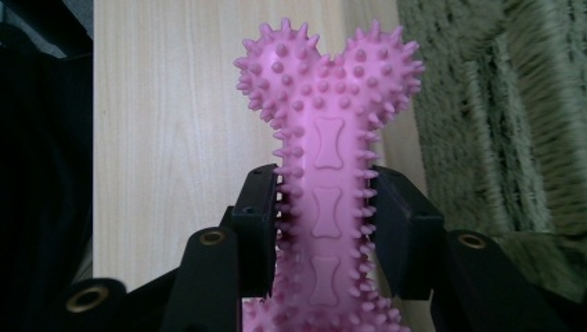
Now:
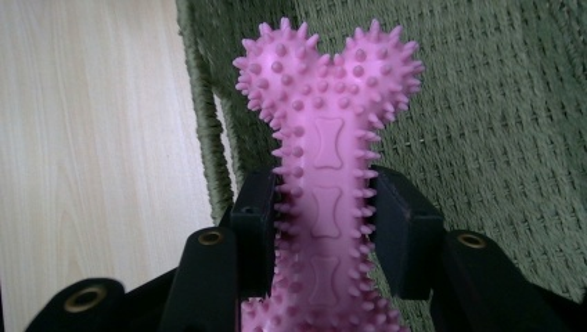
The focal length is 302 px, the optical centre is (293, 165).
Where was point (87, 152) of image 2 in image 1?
[213, 115]
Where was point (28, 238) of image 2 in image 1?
[131, 207]
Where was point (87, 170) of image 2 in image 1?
[211, 136]
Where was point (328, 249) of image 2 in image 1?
moved
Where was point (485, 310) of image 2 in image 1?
on the gripper
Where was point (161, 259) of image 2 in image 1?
hidden
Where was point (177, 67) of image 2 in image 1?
[332, 32]
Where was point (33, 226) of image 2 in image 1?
[139, 193]
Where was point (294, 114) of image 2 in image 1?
moved
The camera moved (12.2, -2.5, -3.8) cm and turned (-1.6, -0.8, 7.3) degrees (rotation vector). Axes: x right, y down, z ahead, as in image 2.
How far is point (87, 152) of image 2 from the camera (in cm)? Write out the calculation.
Same point in image 1: (213, 115)
Lens distortion: small
Without the rotation = (213, 115) rotated by (1.6, 0.8, -7.3) degrees = (211, 117)
Shift in x = 211 − 87 = 124 px
Pixels from centre = 211 − 293 = -82 px
Depth = (focal length × move right − pixels from centre × move ahead) ÷ shift = (302 × 12.2 − (-82) × (-3.8)) ÷ 124 = (3684.4 − 311.6) ÷ 124 = 3372.8 ÷ 124 = 27.2 cm
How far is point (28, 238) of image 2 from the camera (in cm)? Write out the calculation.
Same point in image 1: (131, 207)
Lens distortion: small
Without the rotation = (131, 207) rotated by (1.6, 0.8, -7.3) degrees = (143, 218)
Shift in x = 143 − 28 = 115 px
Pixels from centre = 143 − 293 = -150 px
Depth = (focal length × move right − pixels from centre × move ahead) ÷ shift = (302 × 12.2 − (-150) × (-3.8)) ÷ 115 = (3684.4 − 570) ÷ 115 = 3114.4 ÷ 115 = 27.1 cm
